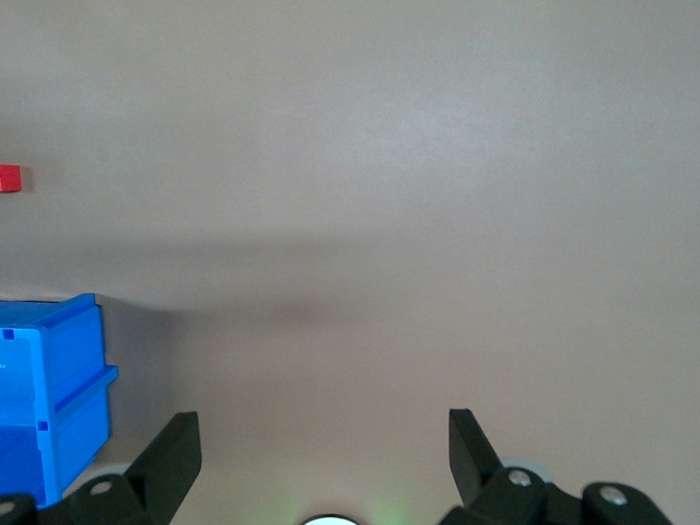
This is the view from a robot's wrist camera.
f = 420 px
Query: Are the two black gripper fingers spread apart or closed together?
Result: Spread apart.
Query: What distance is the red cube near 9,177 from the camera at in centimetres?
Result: ~57.6 centimeters.
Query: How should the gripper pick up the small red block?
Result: Move over until the whole block is in view, then grip it gently by two opposite sides.
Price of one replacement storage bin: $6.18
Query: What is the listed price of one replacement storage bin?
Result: $6.18
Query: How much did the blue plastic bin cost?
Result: Can't tell from the photo.
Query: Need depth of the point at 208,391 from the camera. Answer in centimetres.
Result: ~65.2 centimeters.
